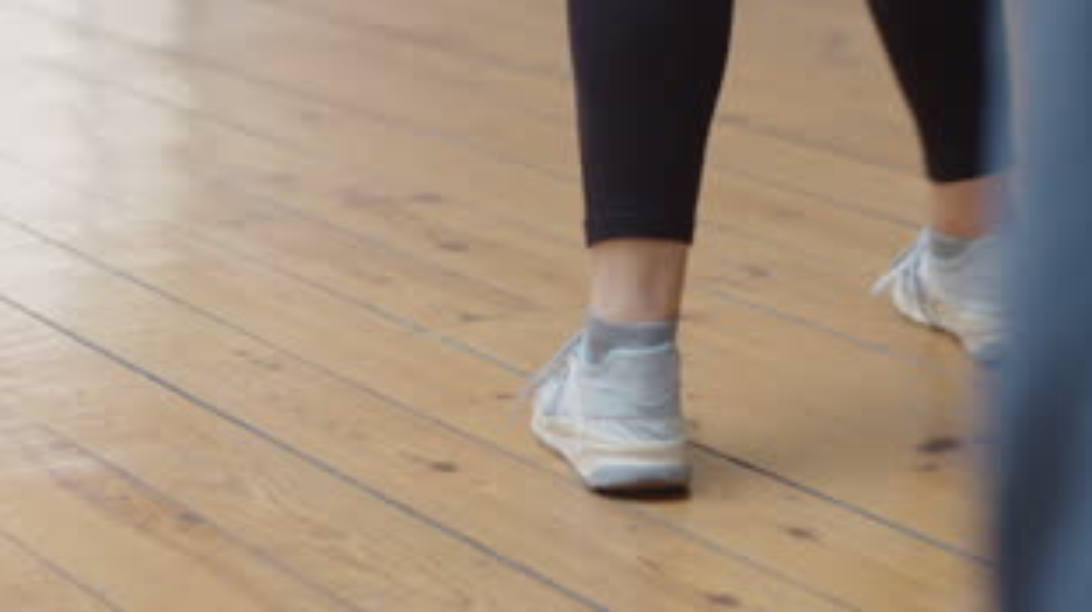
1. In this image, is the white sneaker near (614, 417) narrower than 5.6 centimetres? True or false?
false
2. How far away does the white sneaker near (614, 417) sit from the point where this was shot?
242 centimetres
